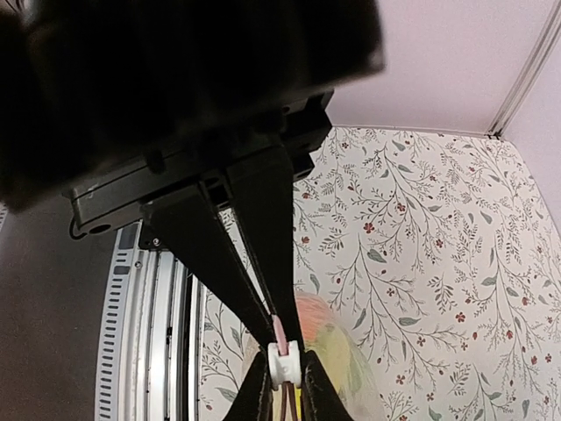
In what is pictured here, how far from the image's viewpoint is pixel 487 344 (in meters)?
0.350

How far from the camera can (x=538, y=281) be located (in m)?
0.398

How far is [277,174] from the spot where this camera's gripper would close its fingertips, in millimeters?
63

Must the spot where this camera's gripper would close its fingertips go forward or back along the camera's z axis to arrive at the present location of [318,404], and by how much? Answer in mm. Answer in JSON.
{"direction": "back", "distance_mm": 32}

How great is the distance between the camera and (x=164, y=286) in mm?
406

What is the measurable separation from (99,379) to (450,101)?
33.46 inches

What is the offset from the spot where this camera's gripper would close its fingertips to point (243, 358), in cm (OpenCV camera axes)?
(-5.2, 14.3, 26.3)

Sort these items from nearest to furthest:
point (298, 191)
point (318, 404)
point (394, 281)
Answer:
1. point (318, 404)
2. point (394, 281)
3. point (298, 191)

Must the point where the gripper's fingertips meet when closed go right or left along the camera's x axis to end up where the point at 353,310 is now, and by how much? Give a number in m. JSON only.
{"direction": "right", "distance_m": 0.098}

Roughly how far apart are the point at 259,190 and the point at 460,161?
23.73 inches

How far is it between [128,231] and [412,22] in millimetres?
616

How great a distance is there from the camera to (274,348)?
85 mm

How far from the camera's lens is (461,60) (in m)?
0.487

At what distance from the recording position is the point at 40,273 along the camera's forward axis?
0.403m

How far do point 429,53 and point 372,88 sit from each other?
140 millimetres

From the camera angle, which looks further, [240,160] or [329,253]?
[329,253]

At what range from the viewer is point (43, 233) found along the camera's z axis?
17.48 inches

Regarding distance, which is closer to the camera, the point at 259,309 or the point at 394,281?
the point at 259,309

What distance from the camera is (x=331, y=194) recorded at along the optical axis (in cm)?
49.6

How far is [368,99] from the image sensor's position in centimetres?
58.0

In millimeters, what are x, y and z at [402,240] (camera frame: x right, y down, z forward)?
(193, 51, 449)

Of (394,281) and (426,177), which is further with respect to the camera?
(426,177)

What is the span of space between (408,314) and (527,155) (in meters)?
0.521

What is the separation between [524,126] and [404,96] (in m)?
0.330

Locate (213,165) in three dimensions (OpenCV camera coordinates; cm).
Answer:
(-2.0, -1.2, 8.4)

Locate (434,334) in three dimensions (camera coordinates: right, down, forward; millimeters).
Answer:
(220, 181, 366)

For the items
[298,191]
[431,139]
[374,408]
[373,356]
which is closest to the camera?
[374,408]
